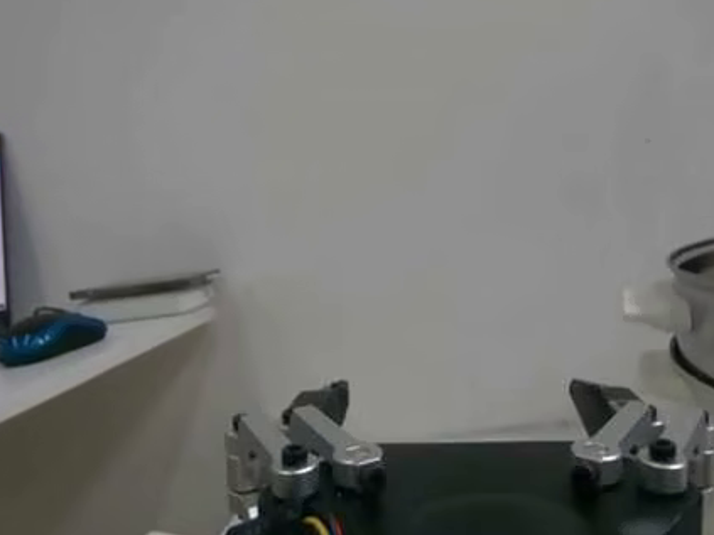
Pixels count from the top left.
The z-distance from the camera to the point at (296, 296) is 72.7 cm.
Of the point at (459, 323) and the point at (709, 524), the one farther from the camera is the point at (459, 323).
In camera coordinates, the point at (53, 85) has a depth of 75.5 cm.
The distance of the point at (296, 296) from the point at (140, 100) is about 31.2 cm.
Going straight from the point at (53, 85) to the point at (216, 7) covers 23.8 cm.
